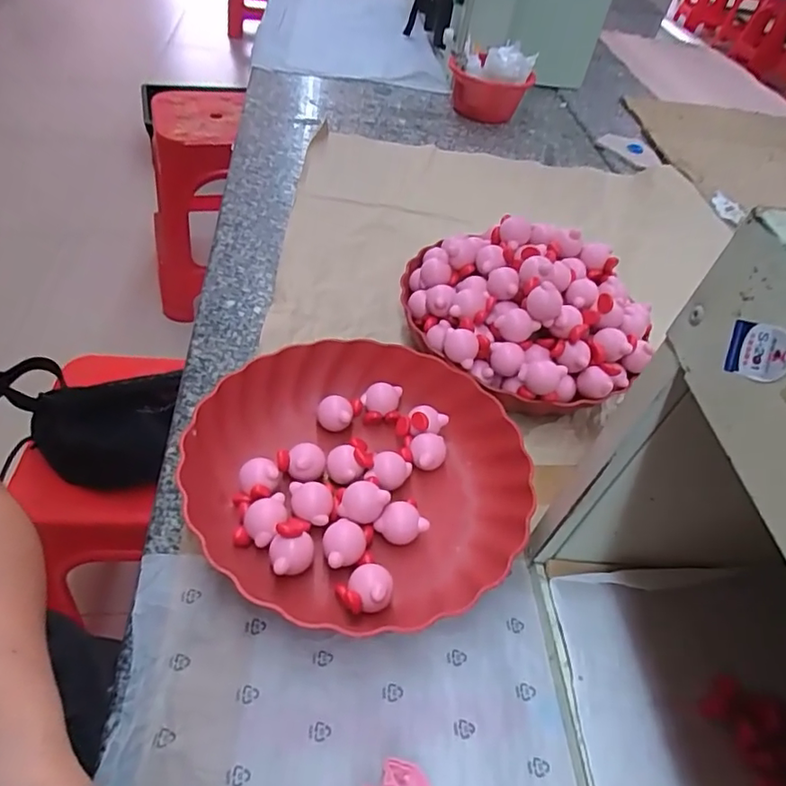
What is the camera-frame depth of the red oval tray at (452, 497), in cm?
40.6
